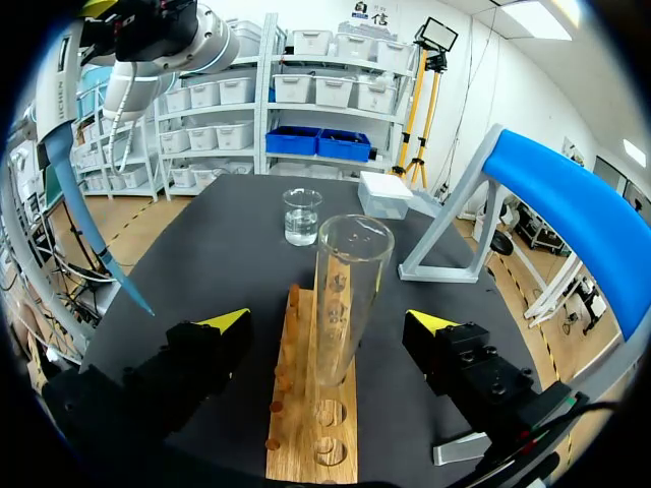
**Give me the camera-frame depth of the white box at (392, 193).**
45.3 centimetres

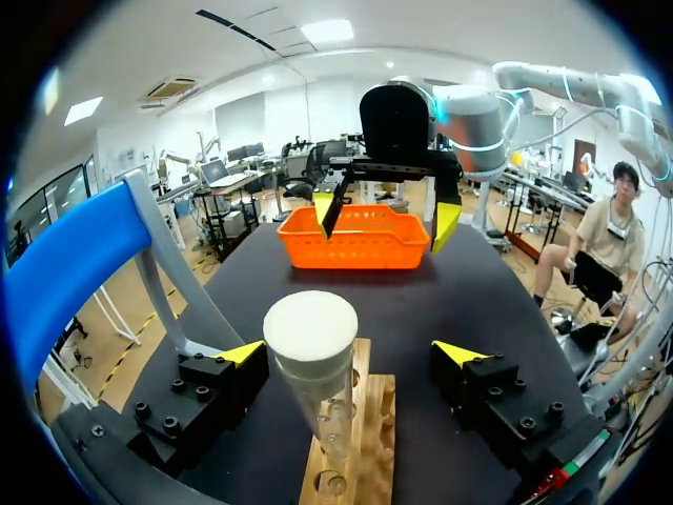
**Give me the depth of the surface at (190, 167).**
193.2 centimetres

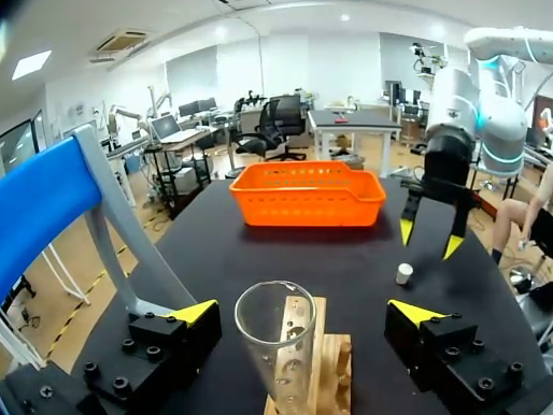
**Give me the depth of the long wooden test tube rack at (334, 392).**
16.1 centimetres

